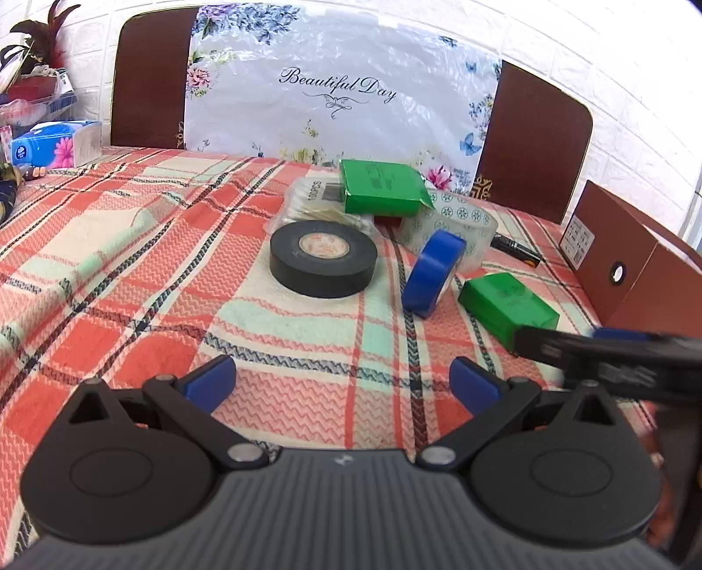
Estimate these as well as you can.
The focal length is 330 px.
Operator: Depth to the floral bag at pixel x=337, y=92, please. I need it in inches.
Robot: 15.7 in
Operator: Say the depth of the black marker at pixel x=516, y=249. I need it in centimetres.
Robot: 30.8 cm
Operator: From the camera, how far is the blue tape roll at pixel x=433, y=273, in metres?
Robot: 0.173 m
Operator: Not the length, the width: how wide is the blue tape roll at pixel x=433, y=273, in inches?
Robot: 0.8 in
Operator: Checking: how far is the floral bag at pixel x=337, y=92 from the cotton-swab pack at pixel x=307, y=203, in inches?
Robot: 9.7 in
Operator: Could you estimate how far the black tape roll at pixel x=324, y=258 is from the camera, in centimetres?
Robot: 20.7 cm
